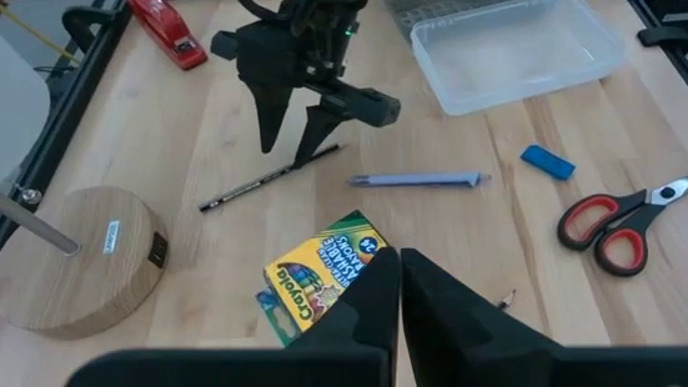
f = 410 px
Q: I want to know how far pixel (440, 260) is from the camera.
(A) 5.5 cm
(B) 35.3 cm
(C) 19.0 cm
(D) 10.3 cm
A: (B) 35.3 cm
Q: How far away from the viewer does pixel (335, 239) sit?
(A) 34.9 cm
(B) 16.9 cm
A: (A) 34.9 cm
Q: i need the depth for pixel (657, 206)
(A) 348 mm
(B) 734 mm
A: (A) 348 mm
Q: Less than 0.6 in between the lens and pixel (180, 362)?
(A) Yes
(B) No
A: (B) No
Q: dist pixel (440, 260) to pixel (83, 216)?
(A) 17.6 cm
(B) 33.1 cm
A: (B) 33.1 cm
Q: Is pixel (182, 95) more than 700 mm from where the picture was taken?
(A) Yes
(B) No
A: (B) No
